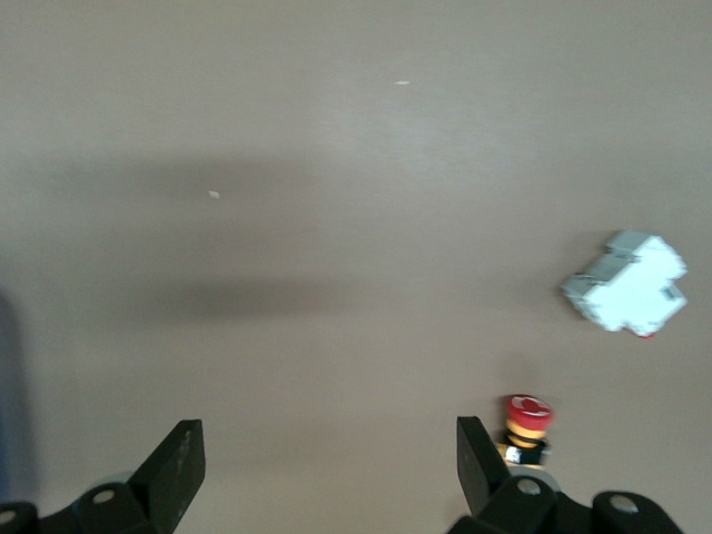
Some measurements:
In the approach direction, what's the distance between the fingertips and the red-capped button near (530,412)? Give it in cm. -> Approximately 20.1 cm
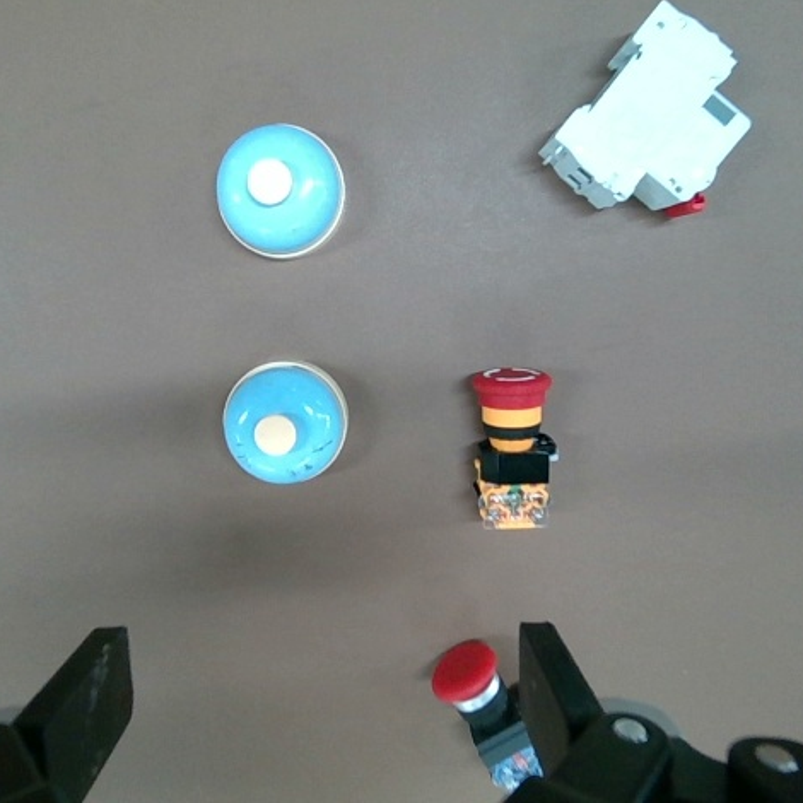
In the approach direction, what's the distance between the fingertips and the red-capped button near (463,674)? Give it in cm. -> Approximately 17.1 cm
